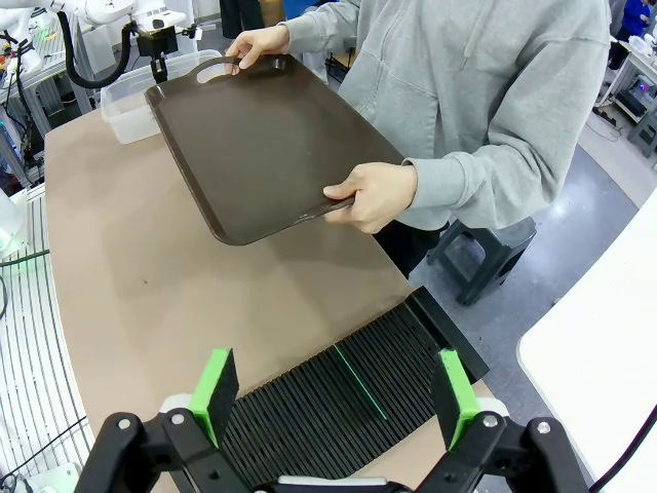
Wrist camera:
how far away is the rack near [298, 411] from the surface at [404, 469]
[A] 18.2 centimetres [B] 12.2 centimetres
[A] 18.2 centimetres
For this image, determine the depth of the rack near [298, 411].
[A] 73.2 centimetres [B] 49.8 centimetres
[B] 49.8 centimetres
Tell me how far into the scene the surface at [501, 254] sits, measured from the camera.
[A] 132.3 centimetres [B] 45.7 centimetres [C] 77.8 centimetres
[A] 132.3 centimetres
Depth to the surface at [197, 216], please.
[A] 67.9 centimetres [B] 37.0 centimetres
[A] 67.9 centimetres
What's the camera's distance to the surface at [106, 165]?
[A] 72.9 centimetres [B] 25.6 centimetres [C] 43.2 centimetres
[A] 72.9 centimetres
